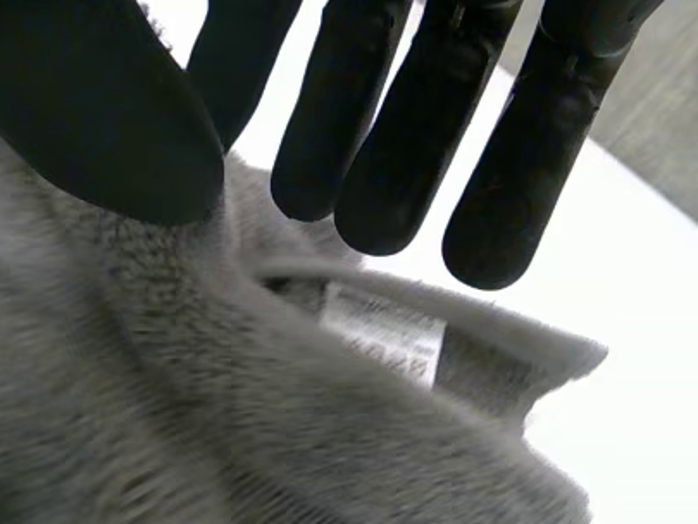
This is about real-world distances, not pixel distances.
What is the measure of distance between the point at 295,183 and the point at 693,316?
0.406 meters

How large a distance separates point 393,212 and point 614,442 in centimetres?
22.7

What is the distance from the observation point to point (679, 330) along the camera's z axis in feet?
1.452

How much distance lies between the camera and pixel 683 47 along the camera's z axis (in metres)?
0.617

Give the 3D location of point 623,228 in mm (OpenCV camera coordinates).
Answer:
(207, -25, 540)

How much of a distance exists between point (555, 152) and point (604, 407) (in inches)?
9.45

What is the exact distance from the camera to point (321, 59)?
14.4cm

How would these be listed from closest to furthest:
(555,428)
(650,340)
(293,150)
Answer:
1. (293,150)
2. (555,428)
3. (650,340)

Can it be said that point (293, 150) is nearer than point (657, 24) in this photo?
Yes

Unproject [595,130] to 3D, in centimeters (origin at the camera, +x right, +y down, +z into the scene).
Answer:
(23.3, -12.5, 67.3)

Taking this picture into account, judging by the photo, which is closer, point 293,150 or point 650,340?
point 293,150

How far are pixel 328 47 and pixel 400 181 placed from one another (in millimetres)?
35

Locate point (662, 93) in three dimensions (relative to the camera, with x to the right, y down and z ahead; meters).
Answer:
(0.278, -0.150, 0.634)

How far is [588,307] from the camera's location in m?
0.409

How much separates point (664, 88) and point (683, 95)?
17 millimetres

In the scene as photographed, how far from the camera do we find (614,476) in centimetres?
29.1

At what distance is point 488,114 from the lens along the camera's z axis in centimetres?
59.3

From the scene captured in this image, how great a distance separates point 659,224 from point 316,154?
51.1 cm

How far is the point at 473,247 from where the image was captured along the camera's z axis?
123 millimetres

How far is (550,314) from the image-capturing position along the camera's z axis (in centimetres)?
38.2

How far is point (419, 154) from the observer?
0.131 meters

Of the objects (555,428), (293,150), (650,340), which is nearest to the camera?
(293,150)

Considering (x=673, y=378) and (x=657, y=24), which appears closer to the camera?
(x=673, y=378)
